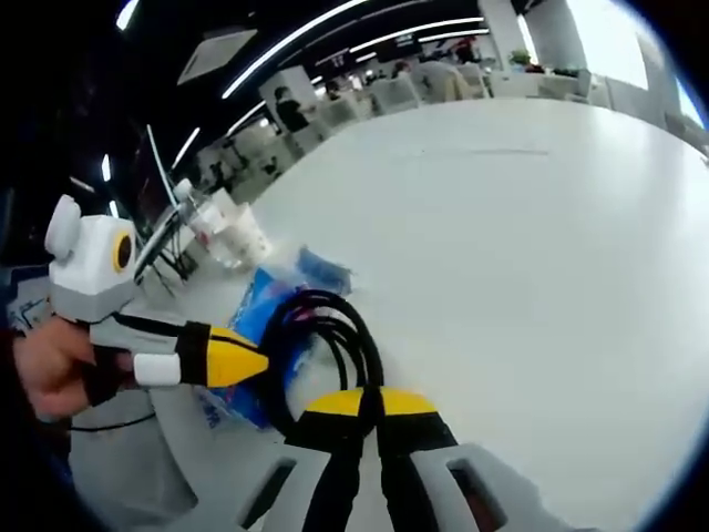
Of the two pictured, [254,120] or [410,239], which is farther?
[254,120]

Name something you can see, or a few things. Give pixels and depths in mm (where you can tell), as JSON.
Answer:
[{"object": "blue bag", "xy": [261, 311], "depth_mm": 200}, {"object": "cable", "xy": [334, 321]}]

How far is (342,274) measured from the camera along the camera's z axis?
7.59 inches

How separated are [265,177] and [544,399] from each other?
425.5 cm

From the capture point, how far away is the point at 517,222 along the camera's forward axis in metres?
0.187

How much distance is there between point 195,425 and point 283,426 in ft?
0.486

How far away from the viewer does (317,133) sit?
9.404 feet

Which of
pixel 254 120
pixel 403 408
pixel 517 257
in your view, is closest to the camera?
pixel 403 408

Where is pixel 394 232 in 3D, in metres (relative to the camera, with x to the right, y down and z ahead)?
(0.032, -0.047, 0.248)

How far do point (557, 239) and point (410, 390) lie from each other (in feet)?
0.580

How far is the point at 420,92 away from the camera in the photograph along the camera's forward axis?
6.188 ft

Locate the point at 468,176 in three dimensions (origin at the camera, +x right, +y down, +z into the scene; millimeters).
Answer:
(136, -131, 269)

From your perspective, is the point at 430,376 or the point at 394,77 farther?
the point at 394,77

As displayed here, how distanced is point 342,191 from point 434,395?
0.347 meters

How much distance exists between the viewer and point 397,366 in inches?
5.90

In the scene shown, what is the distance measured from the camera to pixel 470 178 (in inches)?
10.40

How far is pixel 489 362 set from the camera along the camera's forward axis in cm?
12.5

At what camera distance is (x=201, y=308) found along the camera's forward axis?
0.330 metres
